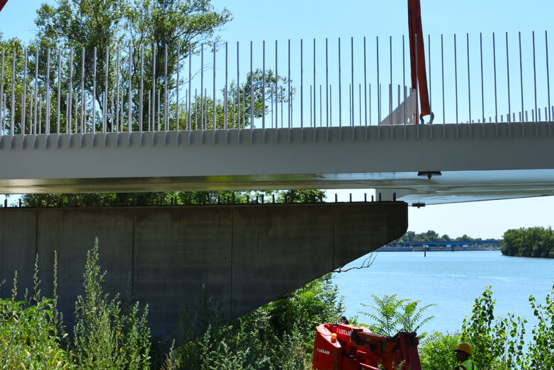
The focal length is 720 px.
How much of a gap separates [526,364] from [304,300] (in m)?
5.69

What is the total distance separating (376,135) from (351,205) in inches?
107

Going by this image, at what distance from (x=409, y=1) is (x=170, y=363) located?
786 cm

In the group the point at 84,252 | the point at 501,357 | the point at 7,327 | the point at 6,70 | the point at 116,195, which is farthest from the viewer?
the point at 6,70

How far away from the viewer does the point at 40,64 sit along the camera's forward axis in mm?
20833

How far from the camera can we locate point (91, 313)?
5885 mm

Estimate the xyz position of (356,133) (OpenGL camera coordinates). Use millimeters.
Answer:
(981, 628, -8782)

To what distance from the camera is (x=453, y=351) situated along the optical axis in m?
11.7

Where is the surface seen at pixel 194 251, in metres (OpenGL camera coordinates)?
(-1.26, -1.03, -11.53)

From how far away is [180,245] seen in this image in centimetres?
1155

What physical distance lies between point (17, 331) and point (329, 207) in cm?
649

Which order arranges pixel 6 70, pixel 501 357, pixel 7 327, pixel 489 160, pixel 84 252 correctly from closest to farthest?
1. pixel 7 327
2. pixel 489 160
3. pixel 501 357
4. pixel 84 252
5. pixel 6 70

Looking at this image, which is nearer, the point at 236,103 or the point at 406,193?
the point at 236,103

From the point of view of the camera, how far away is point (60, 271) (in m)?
11.9

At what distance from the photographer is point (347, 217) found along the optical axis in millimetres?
11282

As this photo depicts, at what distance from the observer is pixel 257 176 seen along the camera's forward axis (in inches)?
364

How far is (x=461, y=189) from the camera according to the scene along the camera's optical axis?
11786 millimetres

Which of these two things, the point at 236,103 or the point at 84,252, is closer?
the point at 236,103

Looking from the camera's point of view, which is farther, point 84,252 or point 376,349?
point 84,252

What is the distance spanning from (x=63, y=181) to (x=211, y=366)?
4410mm

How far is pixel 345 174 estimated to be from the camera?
9177 mm

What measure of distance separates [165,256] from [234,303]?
4.29ft

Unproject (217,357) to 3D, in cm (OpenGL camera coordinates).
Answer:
(-58, -172, -735)
